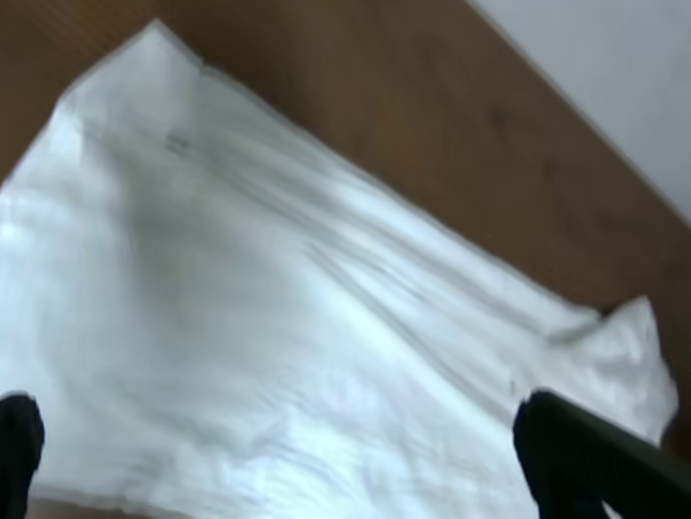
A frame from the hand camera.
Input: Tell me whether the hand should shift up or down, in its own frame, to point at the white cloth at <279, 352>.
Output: Down
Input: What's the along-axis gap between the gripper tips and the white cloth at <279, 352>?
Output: About 10.2 inches
